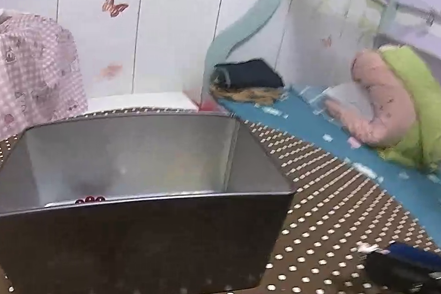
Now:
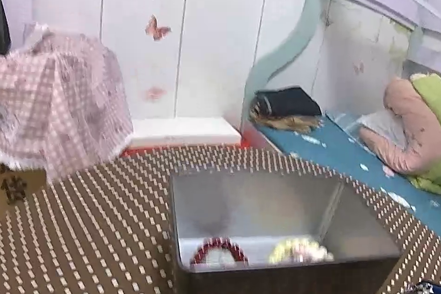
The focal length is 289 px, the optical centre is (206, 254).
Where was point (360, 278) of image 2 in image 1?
[225, 226]
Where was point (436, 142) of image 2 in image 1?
[405, 113]
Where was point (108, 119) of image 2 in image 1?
[62, 98]
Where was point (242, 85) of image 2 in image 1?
[202, 59]
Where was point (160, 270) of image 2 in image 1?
hidden
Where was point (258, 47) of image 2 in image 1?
[218, 20]
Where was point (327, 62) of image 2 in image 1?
[292, 34]
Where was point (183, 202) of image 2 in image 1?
[46, 158]
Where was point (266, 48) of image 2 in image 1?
[227, 21]
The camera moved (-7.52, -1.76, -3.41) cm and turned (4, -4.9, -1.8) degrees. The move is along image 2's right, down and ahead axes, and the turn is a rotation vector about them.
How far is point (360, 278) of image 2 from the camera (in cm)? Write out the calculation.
Match in image 1: (225, 226)
Lens distortion: too large to triangulate
Depth by eye ≈ 16.0 cm
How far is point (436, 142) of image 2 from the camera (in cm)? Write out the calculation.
Match in image 1: (405, 113)
Lens distortion: too large to triangulate
Depth by eye ≈ 94.8 cm
